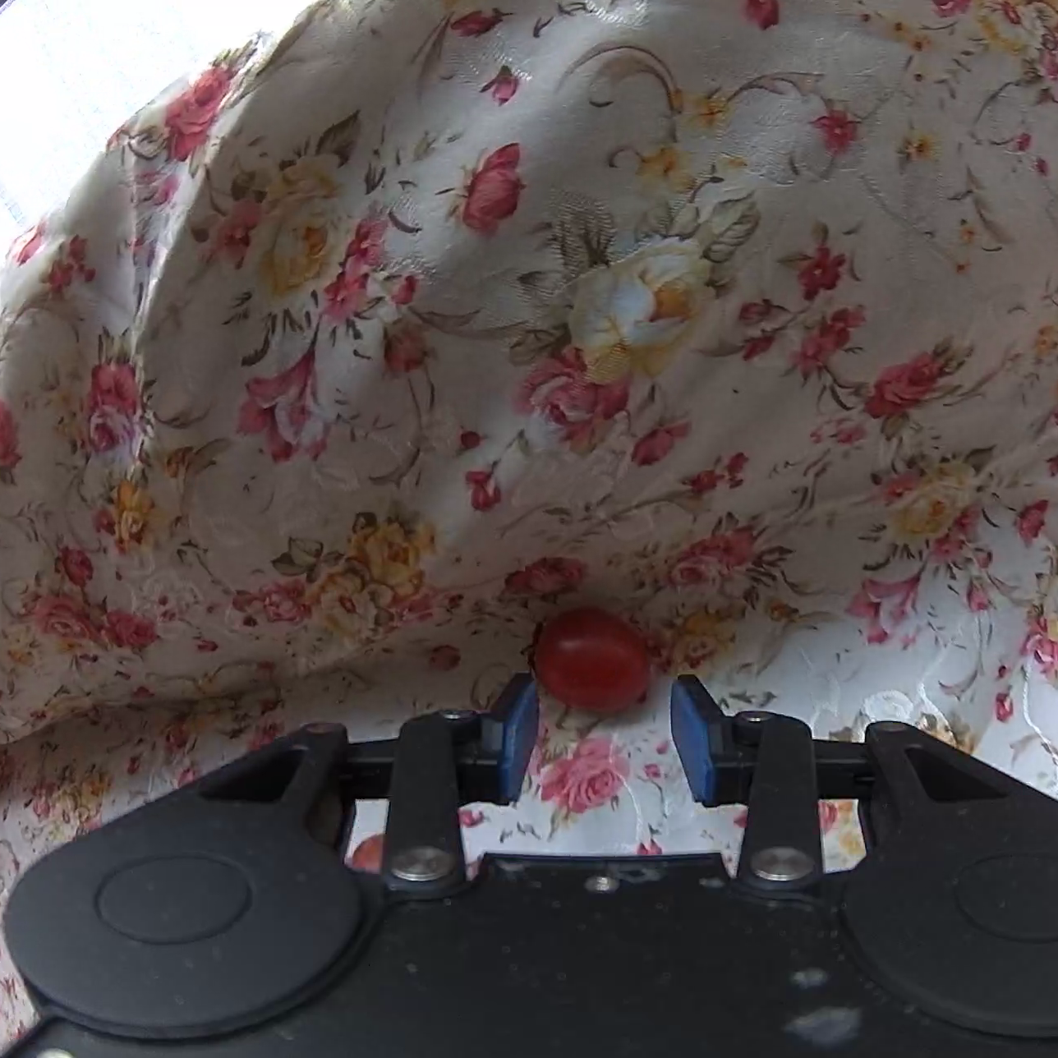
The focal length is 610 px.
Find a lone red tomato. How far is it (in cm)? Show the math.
Position in the image: (593, 670)
Edges: (534, 637), (649, 685)
Size in pixels = √((649 − 534)² + (685 − 637)²) = 125 px
Physical size ≈ 4.1 cm
Distance = focal length × physical size ÷ size in pixels = 610 × 4.1 ÷ 125 = 20.0 cm
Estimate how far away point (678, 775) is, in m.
0.19
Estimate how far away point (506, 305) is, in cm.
11.9
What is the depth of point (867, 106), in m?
0.10
